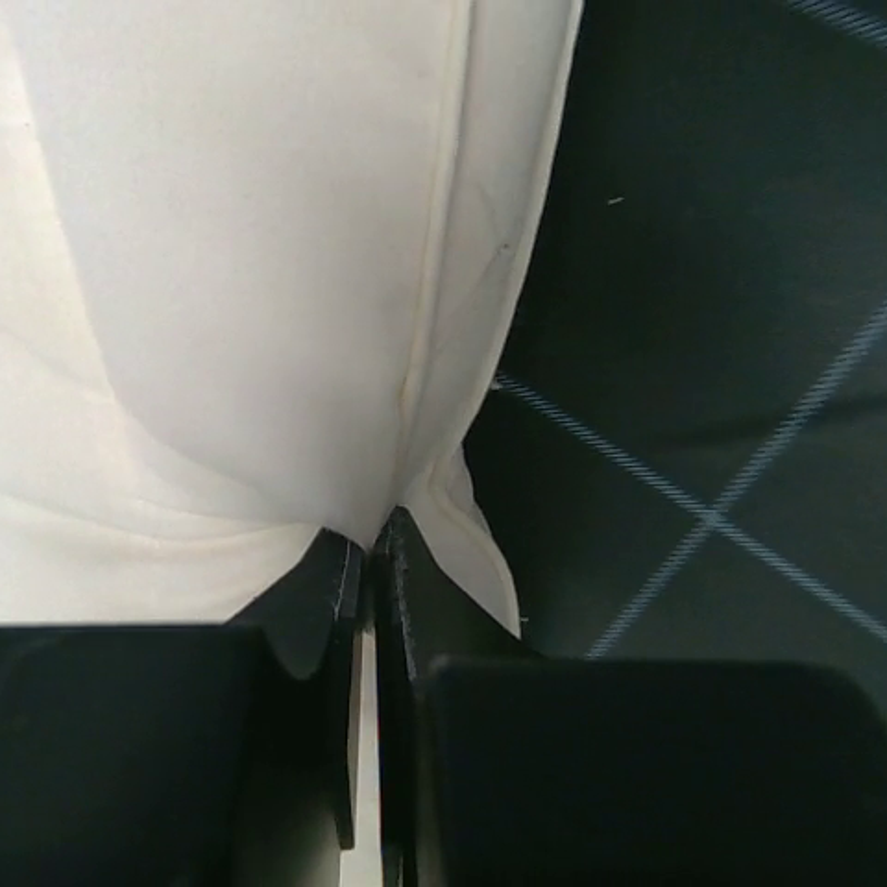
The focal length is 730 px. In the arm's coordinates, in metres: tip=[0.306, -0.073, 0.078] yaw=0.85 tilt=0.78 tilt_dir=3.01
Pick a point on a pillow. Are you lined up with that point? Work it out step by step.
Pillow: at (196, 278)
Spot straight below the gripper: (461, 471)
Offset right in the picture ~ -0.072 m
Offset up in the picture ~ 0.049 m
Picture right, in the arm's axes = (cos(yaw), sin(yaw)) = (cos(0.85), sin(0.85)) = (0.660, 0.751)
Picture up, in the arm's axes = (-sin(yaw), cos(yaw)) = (-0.751, 0.660)
Move = offset right * picture right + offset up * picture up = -0.072 * (0.660, 0.751) + 0.049 * (-0.751, 0.660) = (-0.084, -0.022) m
Goal = tip + move = (0.306, -0.073) + (-0.084, -0.022) = (0.222, -0.095) m
Length of the move = sqrt((-0.084)**2 + (-0.022)**2) = 0.087 m
Lined up (within 0.02 m)? 0.087 >= 0.02, so no
